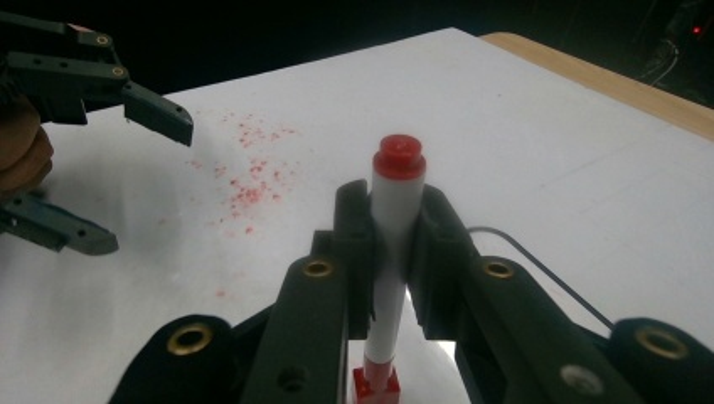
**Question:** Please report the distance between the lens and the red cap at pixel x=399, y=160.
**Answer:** 7.8 centimetres

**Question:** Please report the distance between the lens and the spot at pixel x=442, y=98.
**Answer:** 33.8 centimetres

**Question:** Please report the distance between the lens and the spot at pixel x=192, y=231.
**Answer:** 22.4 centimetres

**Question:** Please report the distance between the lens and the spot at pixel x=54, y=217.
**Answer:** 15.2 centimetres

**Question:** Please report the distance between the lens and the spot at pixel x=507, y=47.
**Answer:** 45.9 centimetres

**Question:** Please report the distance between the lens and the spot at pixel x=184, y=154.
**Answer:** 28.3 centimetres

